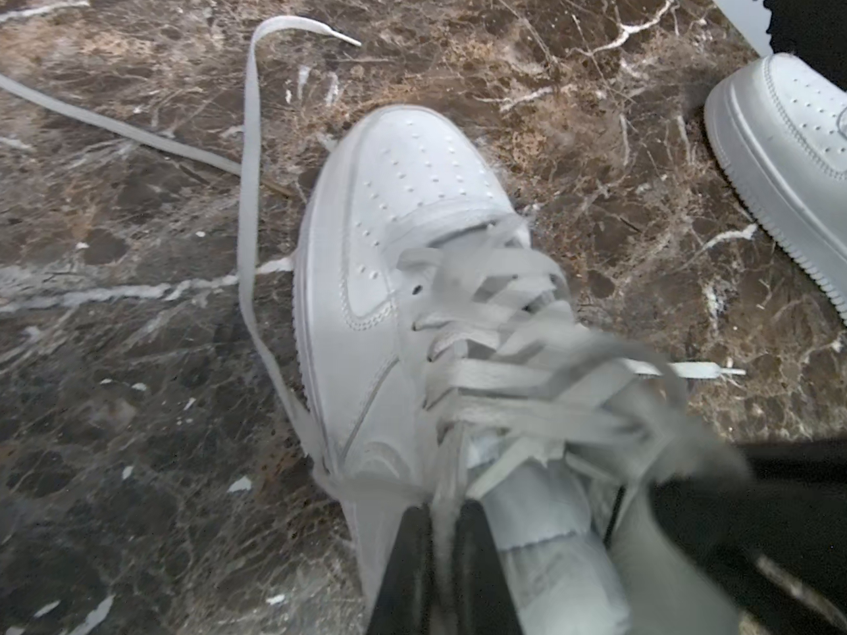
Gripper-to-shoe at pixel (400, 211) alignment offset, please. [meters]
=> Jog 0.012m to the left and 0.032m up.
Give me the range from the camera to the shoe at pixel (400, 211). [meters]
=> 0.167m or so.
